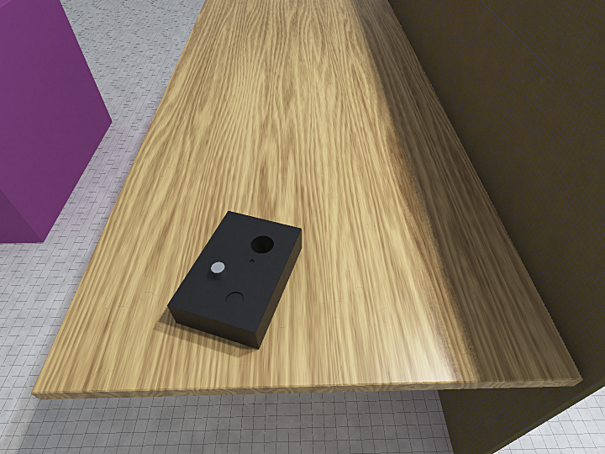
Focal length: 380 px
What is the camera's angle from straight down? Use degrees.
About 42 deg
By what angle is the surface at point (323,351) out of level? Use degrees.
About 0 deg
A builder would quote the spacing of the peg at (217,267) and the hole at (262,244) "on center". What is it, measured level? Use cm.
About 8.8 cm
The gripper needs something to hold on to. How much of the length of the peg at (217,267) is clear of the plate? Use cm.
About 1.8 cm
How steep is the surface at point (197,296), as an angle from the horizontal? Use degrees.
About 0 deg
